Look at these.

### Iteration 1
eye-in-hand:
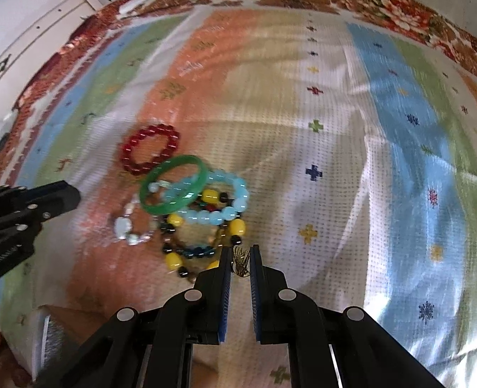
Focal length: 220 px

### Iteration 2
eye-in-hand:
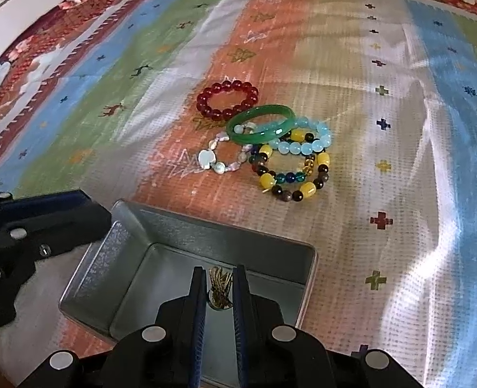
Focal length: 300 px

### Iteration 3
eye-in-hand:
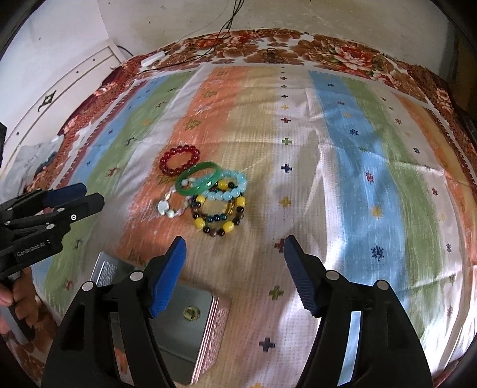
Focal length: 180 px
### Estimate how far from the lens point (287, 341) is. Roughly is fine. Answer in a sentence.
The distance between the lens and point (287, 341) is 13 cm.

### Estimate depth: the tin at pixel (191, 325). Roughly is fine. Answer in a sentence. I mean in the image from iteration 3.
Measured from the camera, the tin at pixel (191, 325) is 11 cm away.

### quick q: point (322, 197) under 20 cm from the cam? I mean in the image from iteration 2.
nope

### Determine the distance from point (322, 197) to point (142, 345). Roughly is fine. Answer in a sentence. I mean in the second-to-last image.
Point (142, 345) lies at a distance from point (322, 197) of about 21 cm.

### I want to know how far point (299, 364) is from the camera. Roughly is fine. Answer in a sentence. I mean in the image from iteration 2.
Relative to the camera, point (299, 364) sits at a depth of 7 cm.

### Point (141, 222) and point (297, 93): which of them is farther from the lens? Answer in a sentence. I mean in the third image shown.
Between point (141, 222) and point (297, 93), the object deeper in the scene is point (297, 93).

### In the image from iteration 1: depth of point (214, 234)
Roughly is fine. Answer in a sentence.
The distance between the lens and point (214, 234) is 18 cm.

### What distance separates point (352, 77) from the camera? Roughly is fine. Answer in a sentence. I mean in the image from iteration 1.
The range from the camera to point (352, 77) is 25 cm.

